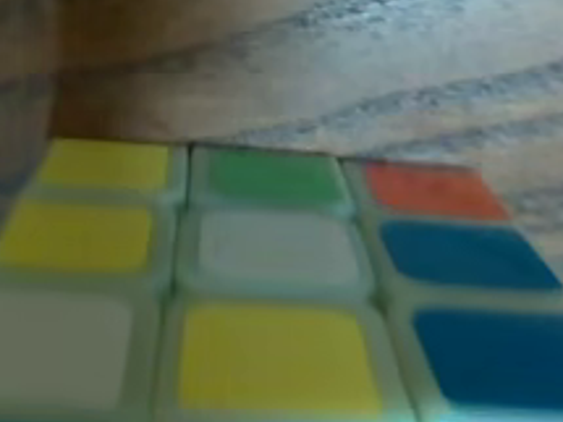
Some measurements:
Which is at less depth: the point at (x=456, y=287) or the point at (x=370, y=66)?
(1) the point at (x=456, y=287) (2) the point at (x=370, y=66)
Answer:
(1) the point at (x=456, y=287)
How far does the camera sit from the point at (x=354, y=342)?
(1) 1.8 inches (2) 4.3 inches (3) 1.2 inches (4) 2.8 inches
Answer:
(4) 2.8 inches
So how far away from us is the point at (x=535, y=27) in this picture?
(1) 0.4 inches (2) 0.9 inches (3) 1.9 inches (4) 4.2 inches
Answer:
(4) 4.2 inches
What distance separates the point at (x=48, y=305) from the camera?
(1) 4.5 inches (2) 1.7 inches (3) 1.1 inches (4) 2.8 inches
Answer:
(4) 2.8 inches
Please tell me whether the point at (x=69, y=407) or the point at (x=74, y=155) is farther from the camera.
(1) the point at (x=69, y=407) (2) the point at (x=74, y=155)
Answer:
(2) the point at (x=74, y=155)
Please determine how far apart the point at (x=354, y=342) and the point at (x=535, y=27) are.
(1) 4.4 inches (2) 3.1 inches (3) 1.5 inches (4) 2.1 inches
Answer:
(4) 2.1 inches
